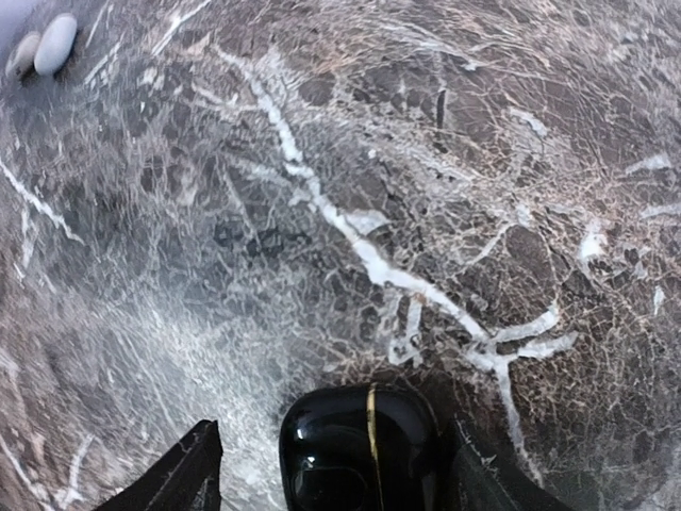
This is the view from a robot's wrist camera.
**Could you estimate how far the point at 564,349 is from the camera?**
9.1 cm

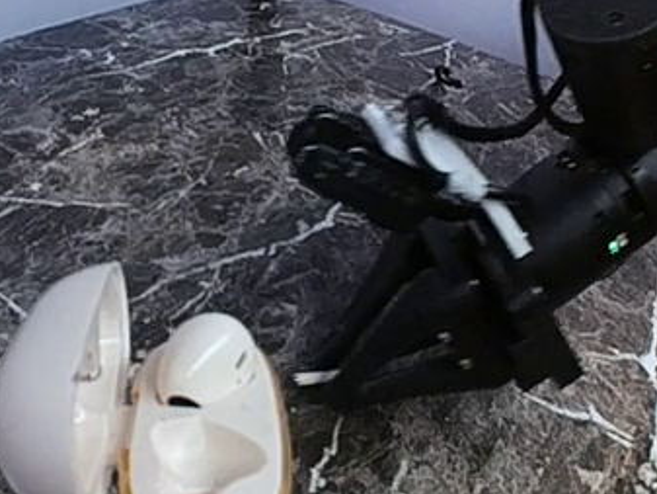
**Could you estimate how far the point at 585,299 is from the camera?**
40.4 cm

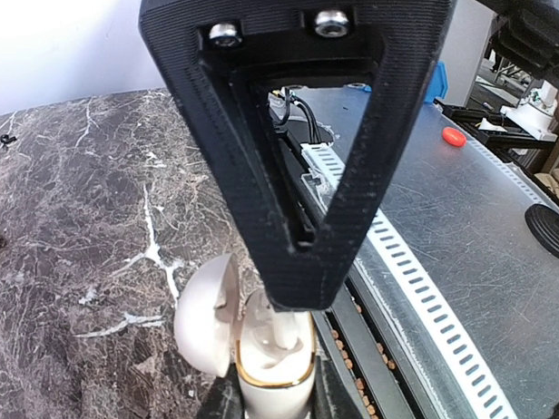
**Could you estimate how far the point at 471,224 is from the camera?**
33.6 cm

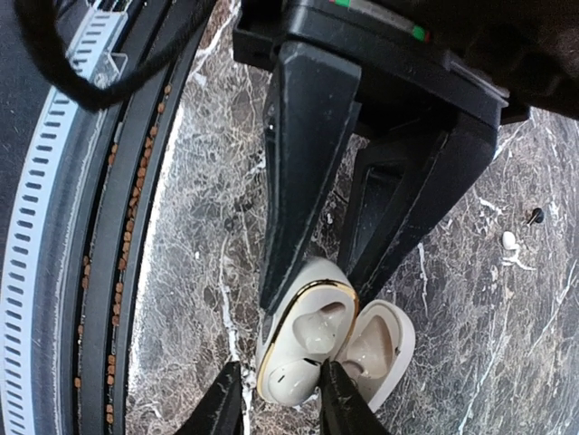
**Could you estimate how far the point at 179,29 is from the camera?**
23.8 cm

